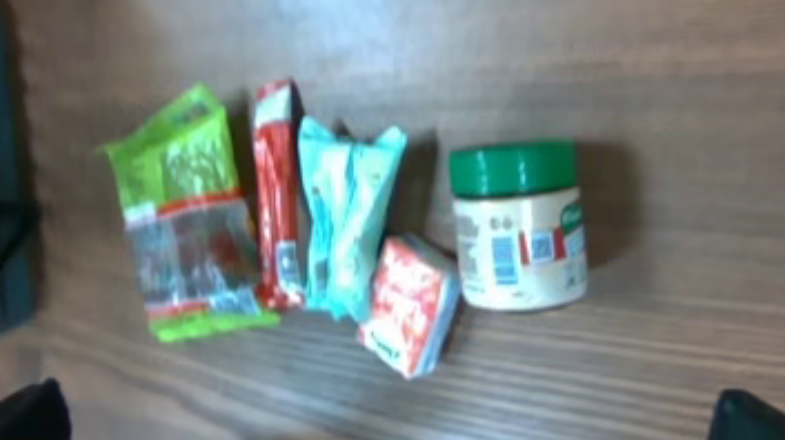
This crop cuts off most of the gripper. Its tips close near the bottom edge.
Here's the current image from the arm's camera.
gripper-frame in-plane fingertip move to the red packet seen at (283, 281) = 6.9 cm to the left, 19.6 cm down
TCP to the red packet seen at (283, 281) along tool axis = 32.0 cm
